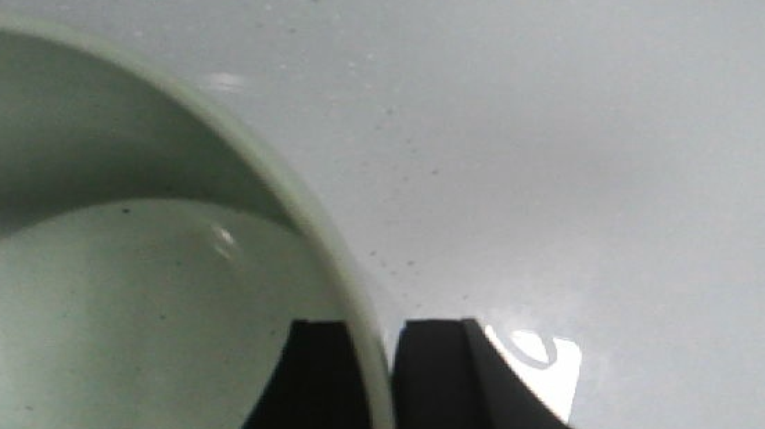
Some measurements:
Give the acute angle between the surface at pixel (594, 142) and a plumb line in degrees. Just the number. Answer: 90
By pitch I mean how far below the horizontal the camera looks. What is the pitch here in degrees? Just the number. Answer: 82
